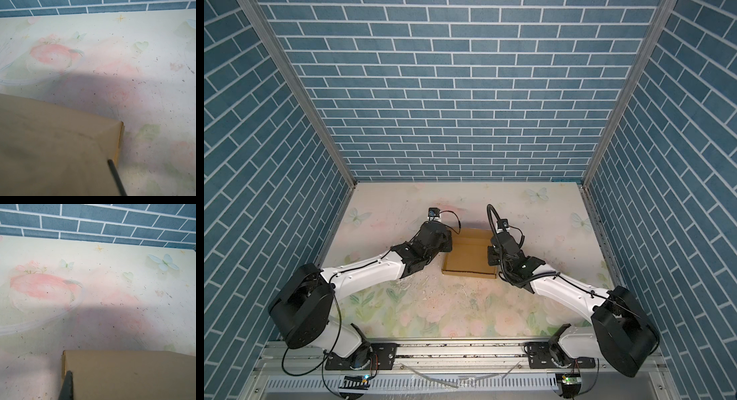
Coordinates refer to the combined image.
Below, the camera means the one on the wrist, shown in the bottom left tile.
How far does pixel column 135, row 302 lie from the point of view of this shot? Round it. Reply in plain English. Approximately 35 cm.
depth of pixel column 128, row 214
Round it. Reply in plain English. 44 cm from the camera.
What's the camera's distance to pixel column 127, row 332? Round it. Reply in plain English. Somewhere near 29 cm.
Say the depth of pixel column 99, row 268. Round it. Reply in plain English. 37 cm, roughly.
Pixel column 154, row 345 — depth? Round it. Reply in plain English. 29 cm or so.
Which is closest to the camera between pixel column 38, row 395 and pixel column 162, row 327? Reply in plain English. The closer one is pixel column 38, row 395.
